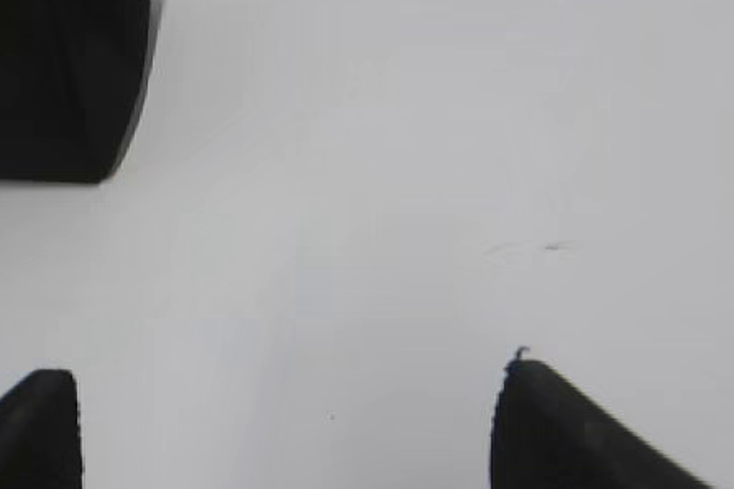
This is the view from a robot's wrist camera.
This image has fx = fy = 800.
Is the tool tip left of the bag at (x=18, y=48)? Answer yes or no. No
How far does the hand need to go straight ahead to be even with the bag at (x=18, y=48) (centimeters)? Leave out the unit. 27.1
